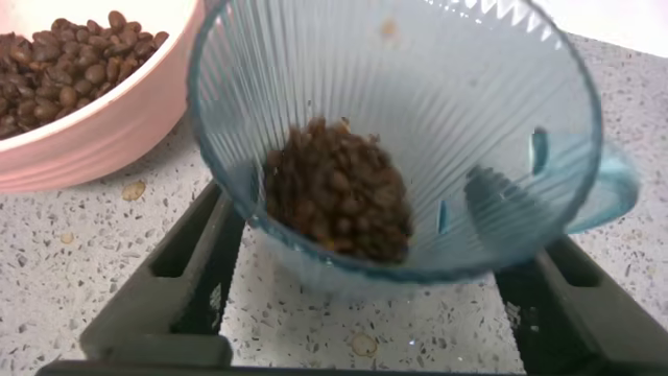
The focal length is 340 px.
please estimate depth for the point at (x=135, y=203)
Roughly is fine. Answer: Approximately 17 cm.
Does the camera see the point at (x=141, y=40) from a shorter distance than the point at (x=139, y=284)? Answer: no
The point at (x=653, y=106) — depth? Roughly is fine. Answer: The depth is 22 cm.
Need to know the nearer one: the point at (x=619, y=339) or the point at (x=105, y=123). Answer: Should be the point at (x=619, y=339).
